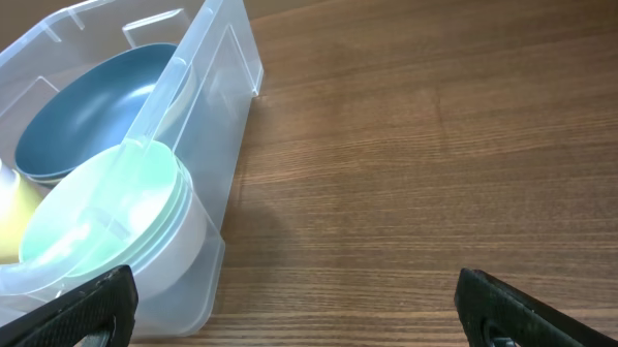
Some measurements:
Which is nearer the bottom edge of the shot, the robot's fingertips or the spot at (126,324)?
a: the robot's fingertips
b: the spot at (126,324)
b
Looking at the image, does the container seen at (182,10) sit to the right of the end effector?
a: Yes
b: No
b
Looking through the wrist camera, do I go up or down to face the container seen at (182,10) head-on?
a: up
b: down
a
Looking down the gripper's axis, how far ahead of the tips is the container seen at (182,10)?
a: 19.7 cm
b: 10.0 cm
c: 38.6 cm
c
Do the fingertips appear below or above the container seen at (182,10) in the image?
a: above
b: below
b
